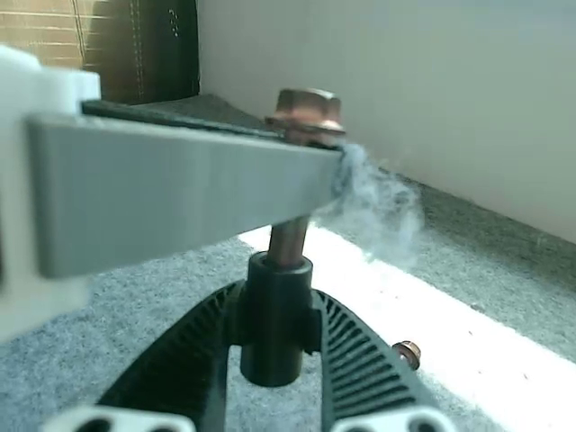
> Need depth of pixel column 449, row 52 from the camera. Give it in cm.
approx. 43.9 cm
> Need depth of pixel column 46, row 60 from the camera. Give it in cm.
approx. 60.0 cm
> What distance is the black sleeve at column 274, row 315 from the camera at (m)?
approx. 0.112 m
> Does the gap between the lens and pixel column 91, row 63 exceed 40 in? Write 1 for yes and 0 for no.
0
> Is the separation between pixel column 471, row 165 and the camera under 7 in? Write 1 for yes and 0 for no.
0
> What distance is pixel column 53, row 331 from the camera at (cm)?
approx. 27.0 cm
